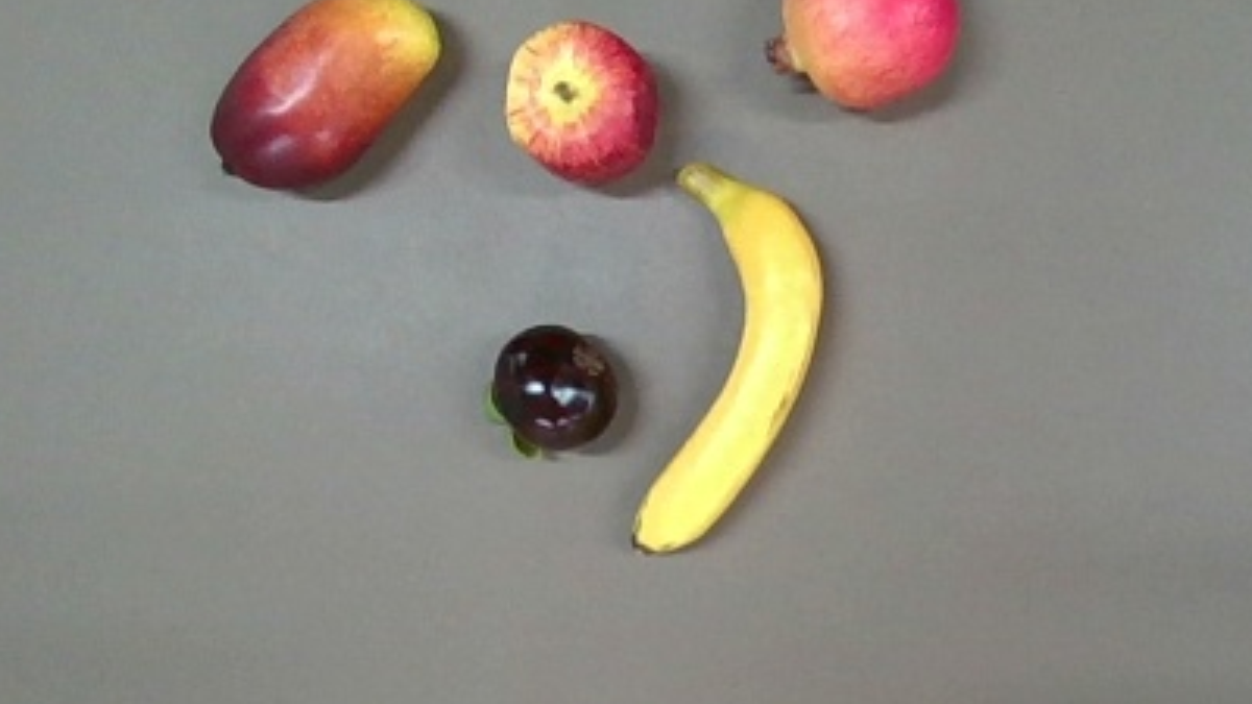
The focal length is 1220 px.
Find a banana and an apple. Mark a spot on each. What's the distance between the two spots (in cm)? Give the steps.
Banana: at (699, 483), depth ≈ 58.8 cm
Apple: at (580, 82), depth ≈ 54.1 cm
Gap in the image plane ≈ 18.5 cm
Depth gap = 58.8 - 54.1 = 4.7 cm
Straight-line distance = sqrt(gap in the image plane^2 + depth gap^2) = sqrt(18.5^2 + 4.7^2) = 19.1 cm
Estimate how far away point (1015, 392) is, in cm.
60.2
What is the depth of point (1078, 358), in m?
0.60
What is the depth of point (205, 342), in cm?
63.7
